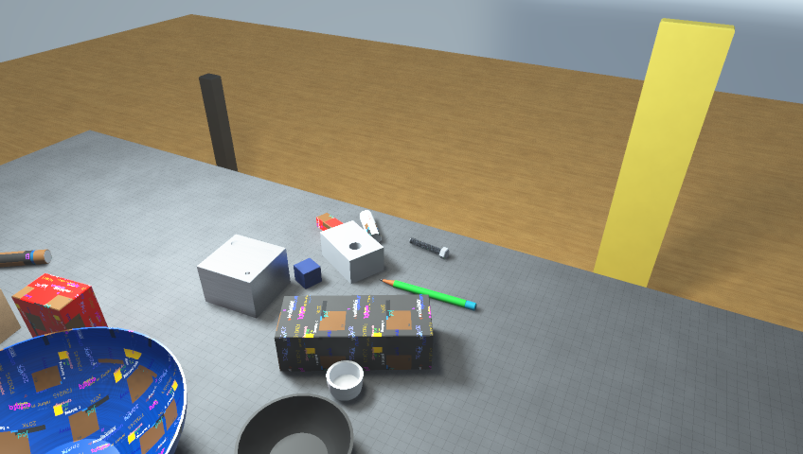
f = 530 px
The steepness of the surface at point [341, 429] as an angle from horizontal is 58°.
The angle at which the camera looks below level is 34°.
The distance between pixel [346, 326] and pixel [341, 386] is 2.6 inches.
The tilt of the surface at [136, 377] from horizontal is 48°.
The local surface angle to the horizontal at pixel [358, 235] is 0°.
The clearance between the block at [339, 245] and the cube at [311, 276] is 1.2 inches.
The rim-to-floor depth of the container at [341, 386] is 0.7 inches.
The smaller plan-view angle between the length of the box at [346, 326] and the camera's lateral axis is 2°.
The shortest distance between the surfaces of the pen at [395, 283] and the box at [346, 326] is 2.0 inches.
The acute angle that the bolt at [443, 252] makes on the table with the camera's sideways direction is 34°.
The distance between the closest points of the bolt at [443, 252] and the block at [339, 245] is 2.6 inches.
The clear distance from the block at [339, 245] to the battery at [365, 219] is 0.5 inches.
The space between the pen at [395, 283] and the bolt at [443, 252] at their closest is 3.1 inches.
